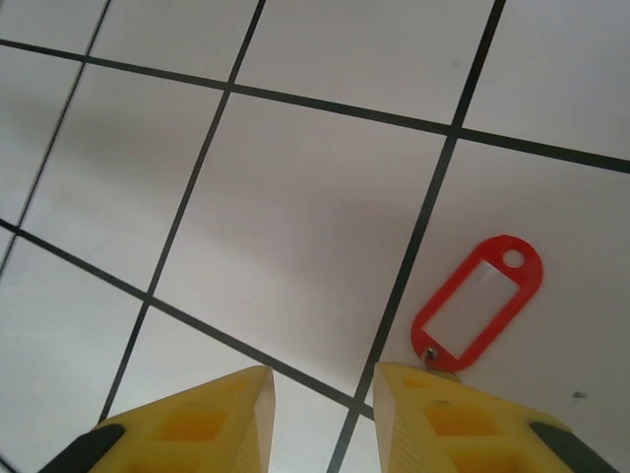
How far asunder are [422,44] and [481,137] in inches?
1.70

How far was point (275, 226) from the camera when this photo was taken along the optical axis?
153 mm

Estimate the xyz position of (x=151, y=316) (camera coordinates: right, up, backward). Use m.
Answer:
(-0.071, -0.033, -0.167)

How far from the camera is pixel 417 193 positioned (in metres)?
0.136

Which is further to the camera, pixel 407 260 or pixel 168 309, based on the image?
pixel 168 309

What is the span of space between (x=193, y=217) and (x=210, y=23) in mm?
94

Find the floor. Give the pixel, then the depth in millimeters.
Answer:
(295, 197), 152 millimeters

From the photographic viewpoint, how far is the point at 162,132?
182 millimetres

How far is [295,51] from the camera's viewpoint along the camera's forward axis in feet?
0.535

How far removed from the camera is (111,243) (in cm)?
18.2

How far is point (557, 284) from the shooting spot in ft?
0.382

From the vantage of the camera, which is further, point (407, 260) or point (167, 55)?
point (167, 55)

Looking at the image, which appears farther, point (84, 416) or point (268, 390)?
point (84, 416)

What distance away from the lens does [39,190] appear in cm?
20.6

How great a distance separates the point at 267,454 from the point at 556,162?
0.390ft

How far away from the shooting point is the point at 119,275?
0.177m

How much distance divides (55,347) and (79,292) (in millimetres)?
29

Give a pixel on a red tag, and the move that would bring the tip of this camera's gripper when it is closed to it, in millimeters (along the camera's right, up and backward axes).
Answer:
[478,304], offset (50, 14, -30)

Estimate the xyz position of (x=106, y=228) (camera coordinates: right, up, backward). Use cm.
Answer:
(-9.9, 0.6, -18.5)
